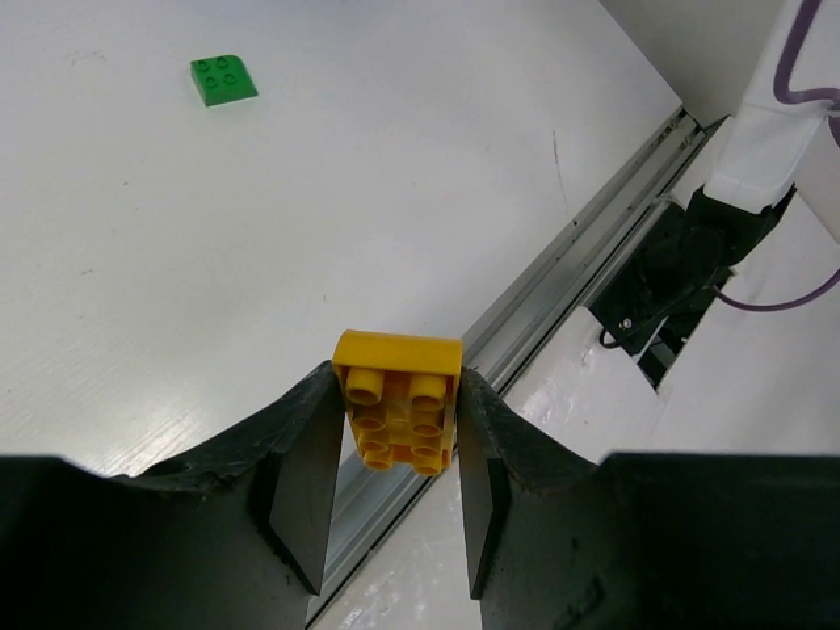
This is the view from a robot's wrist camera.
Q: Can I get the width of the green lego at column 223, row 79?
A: 4.4 cm
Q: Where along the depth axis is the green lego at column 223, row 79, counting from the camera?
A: 42.9 cm
